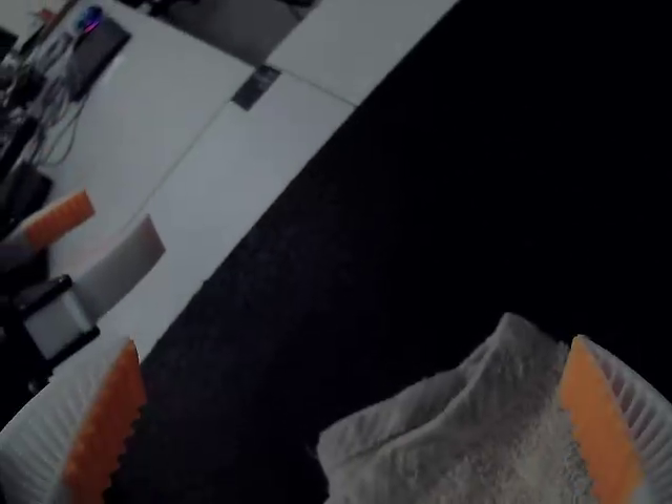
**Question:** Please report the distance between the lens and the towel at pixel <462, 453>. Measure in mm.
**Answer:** 154 mm.

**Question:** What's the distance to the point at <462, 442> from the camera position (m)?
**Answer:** 0.153 m.

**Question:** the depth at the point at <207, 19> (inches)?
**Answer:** 119.5 in.

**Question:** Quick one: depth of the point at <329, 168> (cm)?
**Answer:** 35.8 cm.

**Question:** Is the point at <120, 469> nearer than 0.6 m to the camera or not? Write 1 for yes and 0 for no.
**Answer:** 1

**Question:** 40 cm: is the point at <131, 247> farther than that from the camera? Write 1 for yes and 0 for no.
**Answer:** 0

